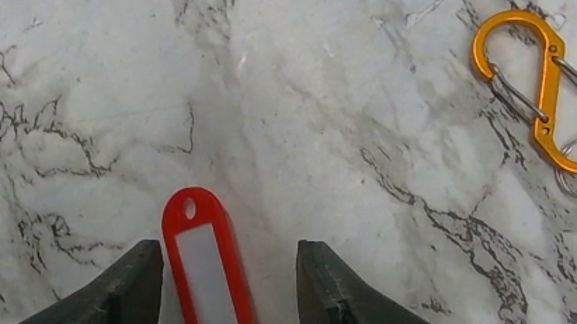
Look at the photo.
If a loop walks image rows from top to bottom, which of the red tag seen at column 202, row 253 or the orange carabiner does it hit last?
Answer: the red tag
With col = 1 - int(2 * x / width), which index would the orange carabiner get, column 1 or column 0?
Answer: column 0
Using only one horizontal arrow key, which one, right or left, walks a crosshair from the orange carabiner onto the red tag seen at column 202, row 253?
Answer: left
